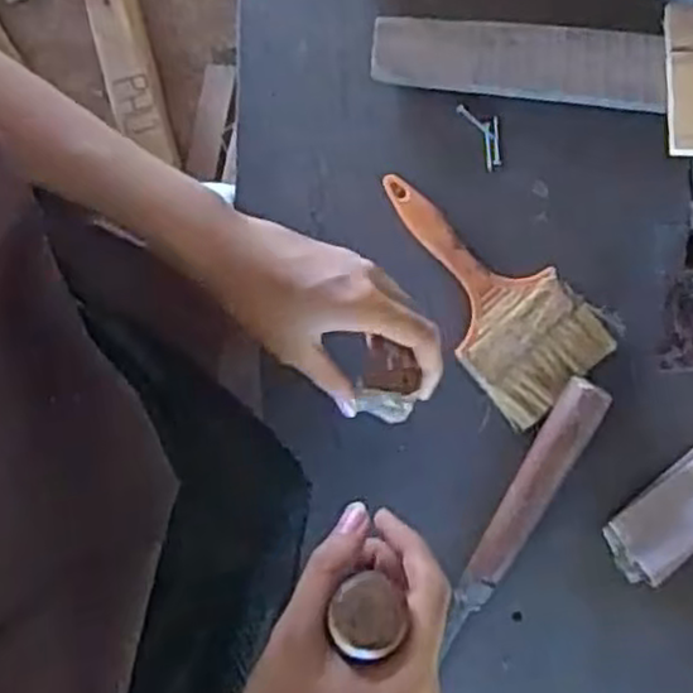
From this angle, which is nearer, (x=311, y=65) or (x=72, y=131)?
(x=72, y=131)

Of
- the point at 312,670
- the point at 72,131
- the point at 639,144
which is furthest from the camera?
the point at 639,144

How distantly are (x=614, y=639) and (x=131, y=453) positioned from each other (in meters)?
0.378

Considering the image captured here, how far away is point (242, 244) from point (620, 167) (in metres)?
0.288

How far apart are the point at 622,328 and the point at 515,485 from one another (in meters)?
0.130

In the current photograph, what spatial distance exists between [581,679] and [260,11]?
513 mm

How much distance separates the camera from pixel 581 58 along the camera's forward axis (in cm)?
57.8

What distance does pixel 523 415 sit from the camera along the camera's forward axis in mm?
586

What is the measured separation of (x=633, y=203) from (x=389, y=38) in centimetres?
20.7

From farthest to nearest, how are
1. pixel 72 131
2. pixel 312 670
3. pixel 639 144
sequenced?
1. pixel 639 144
2. pixel 72 131
3. pixel 312 670

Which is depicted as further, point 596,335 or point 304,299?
point 596,335

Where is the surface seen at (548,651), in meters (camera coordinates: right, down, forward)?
(0.137, 0.204, 0.597)

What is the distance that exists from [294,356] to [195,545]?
0.107m

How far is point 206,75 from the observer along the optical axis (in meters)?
1.356

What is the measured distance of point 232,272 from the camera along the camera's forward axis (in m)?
0.448

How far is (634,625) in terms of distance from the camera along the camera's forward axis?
1.927 ft

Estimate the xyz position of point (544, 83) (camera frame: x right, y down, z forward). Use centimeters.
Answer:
(13.8, -18.4, 58.5)

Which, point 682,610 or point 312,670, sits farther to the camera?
point 682,610

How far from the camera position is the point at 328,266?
456 millimetres

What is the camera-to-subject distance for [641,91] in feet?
1.877

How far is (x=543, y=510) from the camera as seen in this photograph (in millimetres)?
578

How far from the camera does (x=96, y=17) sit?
1.375 m

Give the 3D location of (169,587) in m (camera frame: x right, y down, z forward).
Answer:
(-0.076, 0.106, 0.421)
